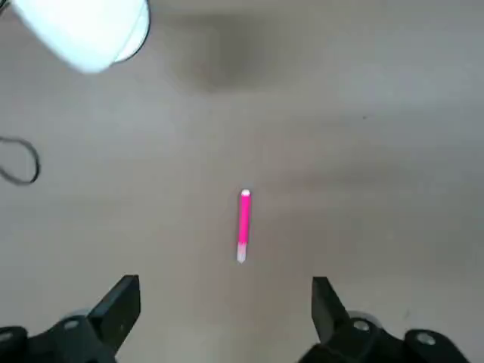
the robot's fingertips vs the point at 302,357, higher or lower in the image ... higher
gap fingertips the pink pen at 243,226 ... 36.4 cm
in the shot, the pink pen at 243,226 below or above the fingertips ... above
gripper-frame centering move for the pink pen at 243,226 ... right by 0.3 cm, then down by 6.7 cm
